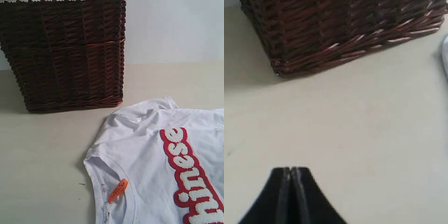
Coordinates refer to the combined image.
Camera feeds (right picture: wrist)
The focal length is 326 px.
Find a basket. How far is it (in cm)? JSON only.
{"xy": [343, 6], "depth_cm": 40.5}
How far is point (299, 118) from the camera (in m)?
0.413
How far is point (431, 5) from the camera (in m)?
0.468
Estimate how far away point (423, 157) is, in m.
0.355
